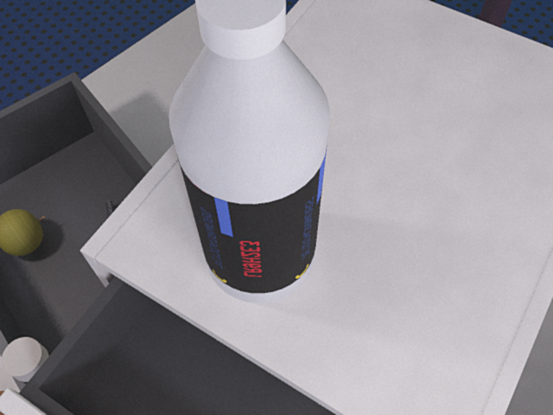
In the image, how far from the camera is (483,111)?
412 mm

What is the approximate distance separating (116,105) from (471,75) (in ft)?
2.202

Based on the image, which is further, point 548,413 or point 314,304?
point 548,413

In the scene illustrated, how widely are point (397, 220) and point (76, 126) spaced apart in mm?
666

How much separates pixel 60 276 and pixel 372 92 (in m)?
0.557

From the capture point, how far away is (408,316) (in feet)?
1.104

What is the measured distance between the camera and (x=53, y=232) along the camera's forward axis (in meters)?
0.836

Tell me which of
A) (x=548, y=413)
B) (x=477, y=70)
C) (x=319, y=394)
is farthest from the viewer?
(x=548, y=413)

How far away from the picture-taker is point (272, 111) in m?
0.214

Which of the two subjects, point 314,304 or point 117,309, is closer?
point 314,304

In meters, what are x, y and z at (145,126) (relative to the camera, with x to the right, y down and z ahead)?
(-0.211, -0.130, 0.935)

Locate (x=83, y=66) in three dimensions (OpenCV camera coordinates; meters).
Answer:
(-0.668, -0.488, 2.007)

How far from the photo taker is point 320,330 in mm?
333

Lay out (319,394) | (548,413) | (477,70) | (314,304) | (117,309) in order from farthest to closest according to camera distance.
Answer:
(548,413) > (477,70) > (117,309) > (314,304) > (319,394)

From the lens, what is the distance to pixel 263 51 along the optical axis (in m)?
0.196

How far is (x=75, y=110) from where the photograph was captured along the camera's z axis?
0.870 metres

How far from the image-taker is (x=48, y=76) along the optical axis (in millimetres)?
1985

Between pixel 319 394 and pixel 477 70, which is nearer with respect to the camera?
pixel 319 394

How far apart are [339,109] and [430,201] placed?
95mm

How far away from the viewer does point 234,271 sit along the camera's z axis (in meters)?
0.307

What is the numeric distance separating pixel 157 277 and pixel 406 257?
0.152m

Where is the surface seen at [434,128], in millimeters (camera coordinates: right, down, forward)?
(110, -55, 405)

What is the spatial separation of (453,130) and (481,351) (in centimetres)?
15.6
